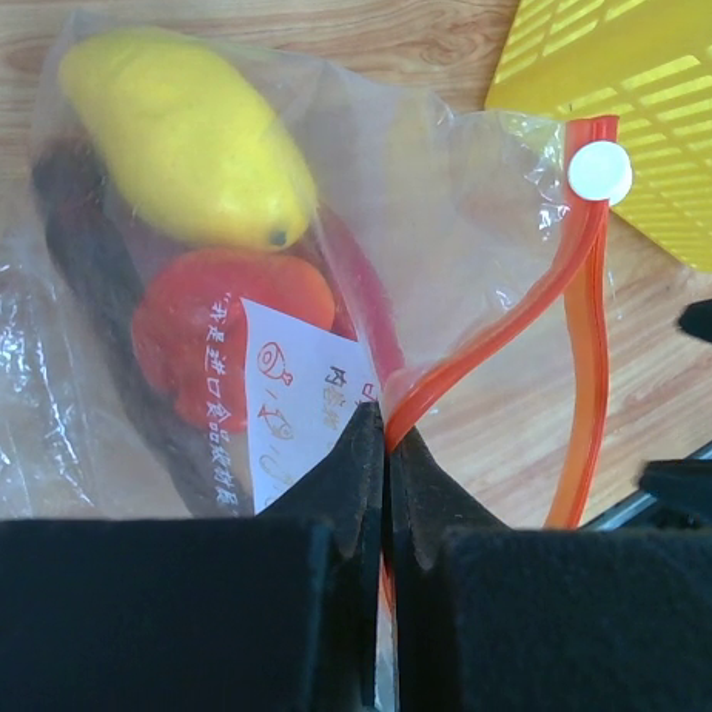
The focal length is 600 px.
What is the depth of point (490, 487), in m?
0.421
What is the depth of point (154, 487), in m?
0.310
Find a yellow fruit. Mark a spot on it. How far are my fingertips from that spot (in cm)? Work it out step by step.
Where the fingertips would meet: pixel (385, 422), depth ≈ 14.9 cm
Yellow fruit: pixel (196, 148), depth ≈ 22.7 cm
Forward = object depth − fingertip depth = 22.7 − 14.9 = 7.8 cm
Right of the fingertips ≈ -7.2 cm
Down from the fingertips ≈ -9.4 cm
Total distance = √(forward² + right² + down²) = √(7.8² + (-7.2)² + (-9.4)²) = 14.2 cm
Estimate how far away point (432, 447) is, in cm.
39.4
